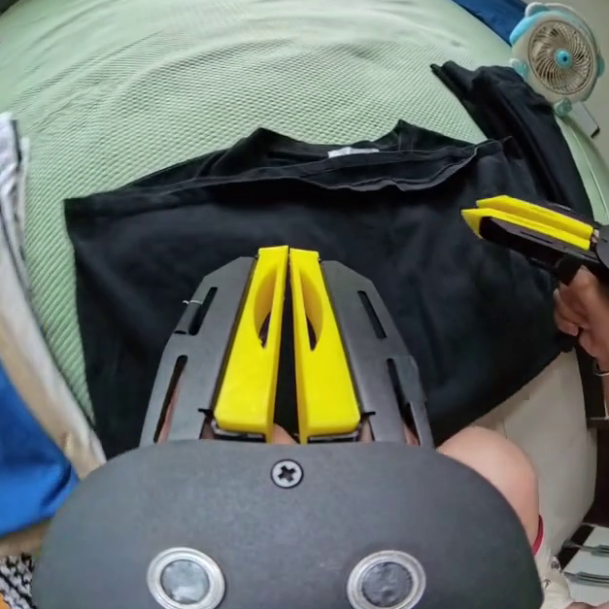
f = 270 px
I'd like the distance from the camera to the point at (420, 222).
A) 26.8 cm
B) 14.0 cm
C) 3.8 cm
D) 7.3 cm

A

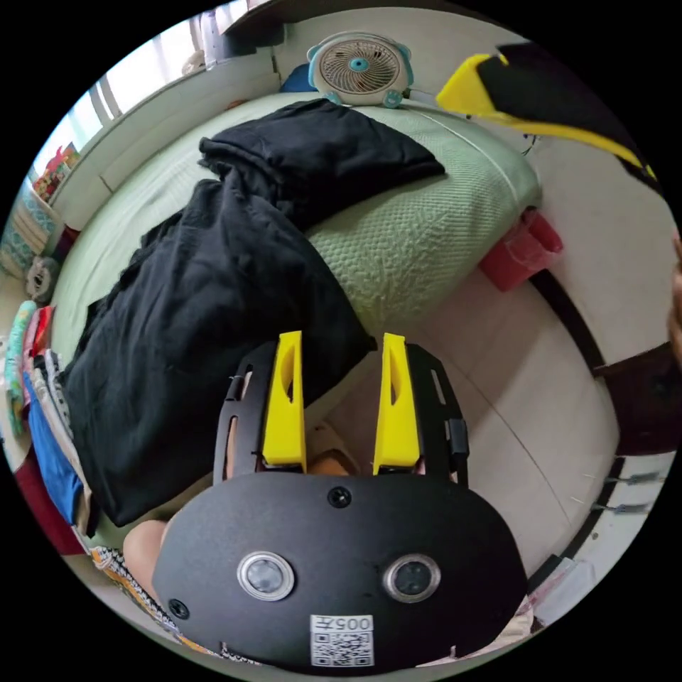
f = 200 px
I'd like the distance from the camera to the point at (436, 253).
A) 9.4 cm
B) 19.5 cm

B

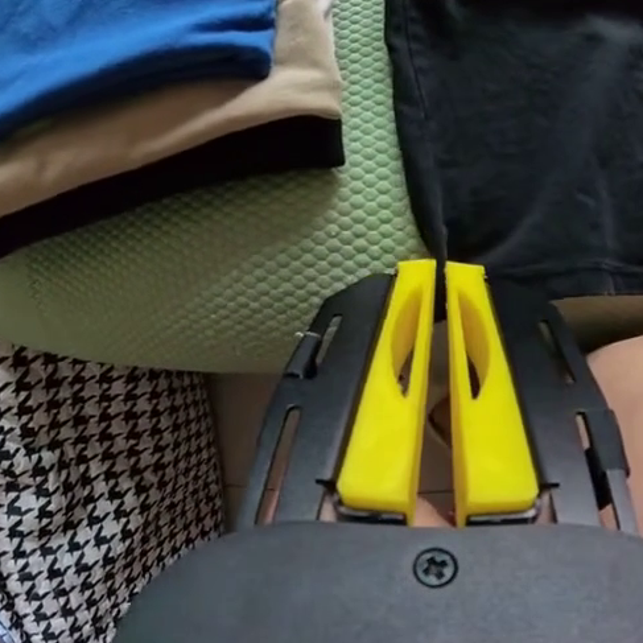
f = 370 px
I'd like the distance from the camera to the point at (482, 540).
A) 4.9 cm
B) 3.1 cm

A

